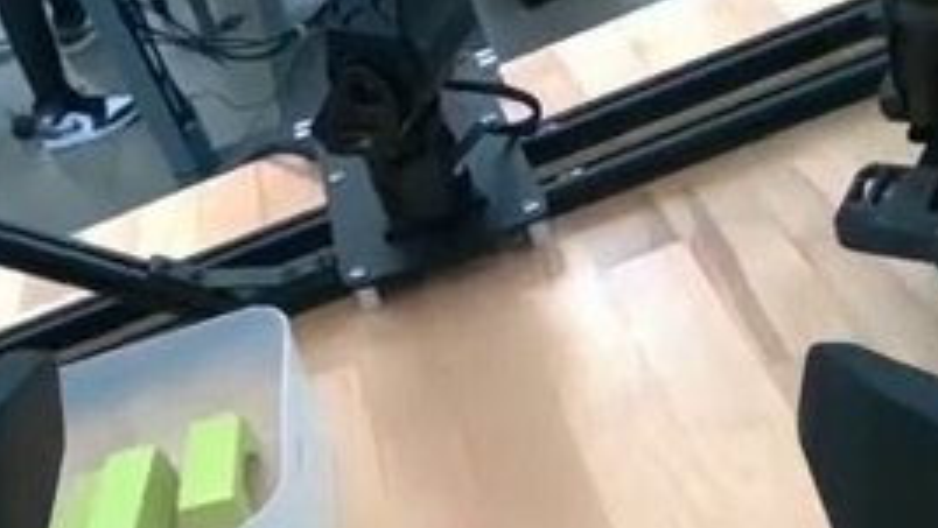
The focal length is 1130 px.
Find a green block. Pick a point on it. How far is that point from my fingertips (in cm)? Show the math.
Where the fingertips would meet: at (451, 385), depth ≈ 10.9 cm
Green block: at (131, 508), depth ≈ 54.3 cm
Forward = object depth - fingertip depth = 54.3 - 10.9 = 43.4 cm
Right of the fingertips ≈ -11.3 cm
Down from the fingertips ≈ 13.4 cm
Total distance = sqrt(forward^2 + right^2 + down^2) = sqrt(43.4^2 + (-11.3)^2 + 13.4^2) = 46.8 cm
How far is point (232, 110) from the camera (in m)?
2.320
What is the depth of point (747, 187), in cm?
62.2
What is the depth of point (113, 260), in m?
0.654
